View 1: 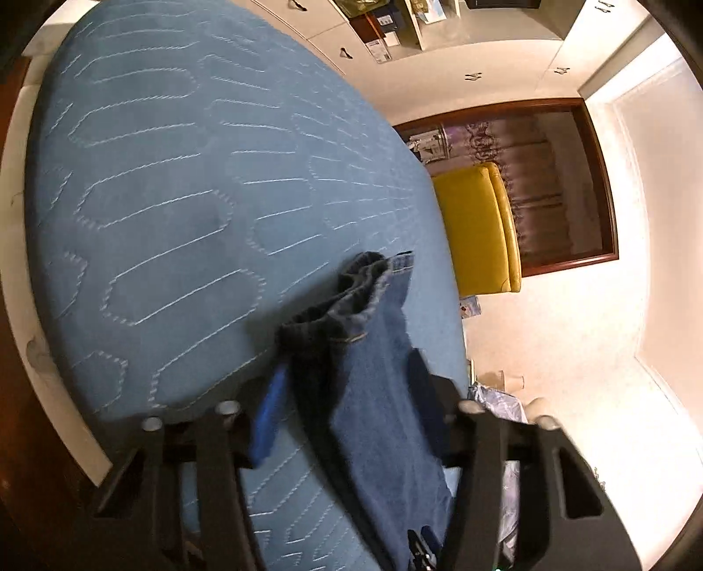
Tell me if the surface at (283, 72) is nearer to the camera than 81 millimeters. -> Nope.
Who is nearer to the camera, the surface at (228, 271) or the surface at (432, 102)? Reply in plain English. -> Comparing the surface at (228, 271) with the surface at (432, 102), the nearer to the camera is the surface at (228, 271).
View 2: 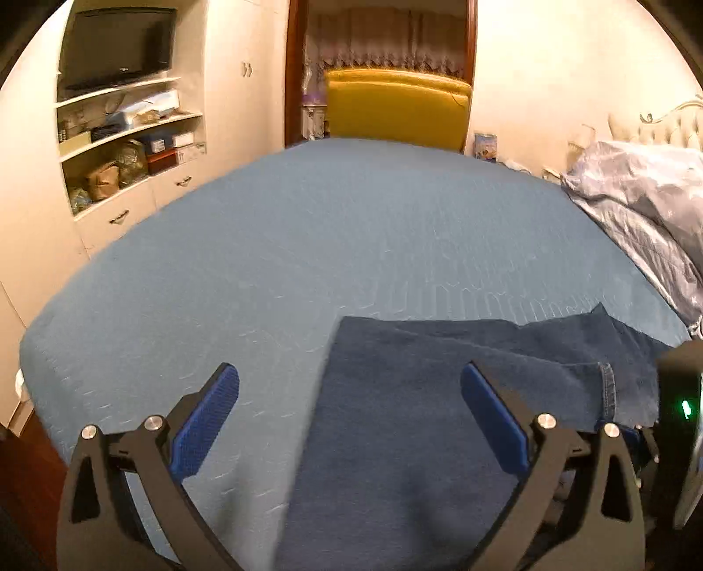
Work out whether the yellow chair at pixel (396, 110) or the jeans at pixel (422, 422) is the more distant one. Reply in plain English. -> Of the yellow chair at pixel (396, 110) and the jeans at pixel (422, 422), the one with the larger depth is the yellow chair.
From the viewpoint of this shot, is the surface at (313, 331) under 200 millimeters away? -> Nope.
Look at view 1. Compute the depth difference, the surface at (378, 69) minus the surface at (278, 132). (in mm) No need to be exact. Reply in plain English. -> The depth offset of the surface at (378, 69) relative to the surface at (278, 132) is 1093 millimeters.
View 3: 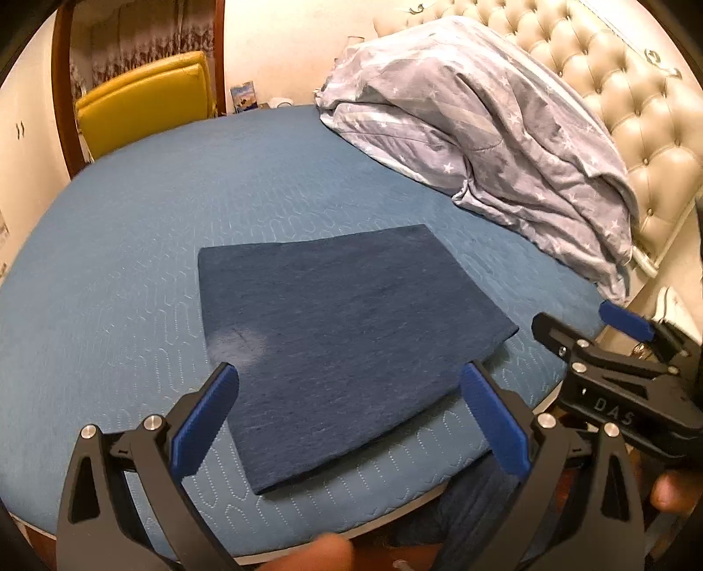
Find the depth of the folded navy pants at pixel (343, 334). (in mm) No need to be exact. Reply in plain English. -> The folded navy pants at pixel (343, 334) sit 270 millimeters from the camera.
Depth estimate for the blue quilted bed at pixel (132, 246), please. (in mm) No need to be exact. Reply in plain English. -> Relative to the camera, the blue quilted bed at pixel (132, 246) sits at a depth of 394 millimeters.
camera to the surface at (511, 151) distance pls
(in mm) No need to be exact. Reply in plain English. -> The camera is separated from the surface at (511, 151) by 451 millimeters.
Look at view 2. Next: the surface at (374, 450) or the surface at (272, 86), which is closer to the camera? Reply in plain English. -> Of the surface at (374, 450) and the surface at (272, 86), nearest the camera position is the surface at (374, 450).
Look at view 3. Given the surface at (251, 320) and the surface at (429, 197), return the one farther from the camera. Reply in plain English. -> Given the surface at (251, 320) and the surface at (429, 197), the farther one from the lens is the surface at (429, 197).
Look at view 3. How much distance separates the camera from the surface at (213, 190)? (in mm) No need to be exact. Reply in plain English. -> The surface at (213, 190) sits 536 millimeters from the camera.
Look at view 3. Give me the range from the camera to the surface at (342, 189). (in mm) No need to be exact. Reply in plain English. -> From the lens, the surface at (342, 189) is about 554 millimeters away.
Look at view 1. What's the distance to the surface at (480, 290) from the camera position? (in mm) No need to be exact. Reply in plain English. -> The surface at (480, 290) sits 1640 millimeters from the camera.
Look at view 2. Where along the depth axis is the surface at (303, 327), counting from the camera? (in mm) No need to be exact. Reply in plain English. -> Measured from the camera, the surface at (303, 327) is 267 millimeters away.
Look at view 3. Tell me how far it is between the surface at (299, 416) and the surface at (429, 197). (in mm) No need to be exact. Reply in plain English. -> distance from the surface at (299, 416) to the surface at (429, 197) is roughly 527 millimeters
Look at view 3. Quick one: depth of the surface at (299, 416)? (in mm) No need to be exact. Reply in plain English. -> Measured from the camera, the surface at (299, 416) is 208 millimeters away.
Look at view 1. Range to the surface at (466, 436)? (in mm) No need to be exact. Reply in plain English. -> The depth of the surface at (466, 436) is 66 millimeters.
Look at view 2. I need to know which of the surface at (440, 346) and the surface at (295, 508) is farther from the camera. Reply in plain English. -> Comparing how far the surface at (440, 346) and the surface at (295, 508) are from the camera, the farther is the surface at (440, 346).
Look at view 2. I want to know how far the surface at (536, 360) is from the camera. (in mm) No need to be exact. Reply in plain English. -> The range from the camera to the surface at (536, 360) is 224 millimeters.
